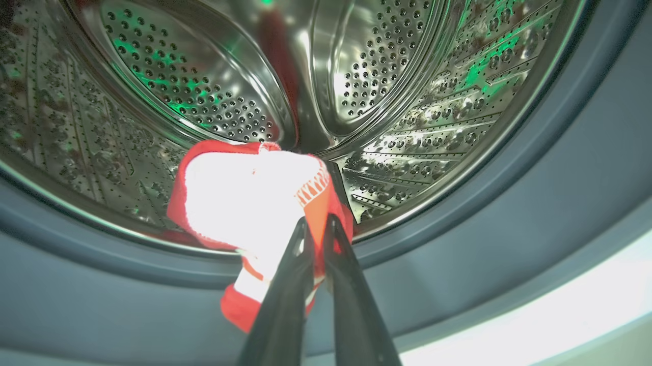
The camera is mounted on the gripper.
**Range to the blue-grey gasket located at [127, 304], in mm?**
126 mm

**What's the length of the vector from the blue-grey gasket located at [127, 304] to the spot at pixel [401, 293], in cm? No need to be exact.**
15 cm

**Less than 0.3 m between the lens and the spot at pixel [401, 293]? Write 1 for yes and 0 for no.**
1

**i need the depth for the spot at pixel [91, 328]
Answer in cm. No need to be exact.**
11 cm

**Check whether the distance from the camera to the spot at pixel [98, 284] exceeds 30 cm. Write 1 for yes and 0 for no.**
0

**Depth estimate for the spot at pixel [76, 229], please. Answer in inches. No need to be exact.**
5 in

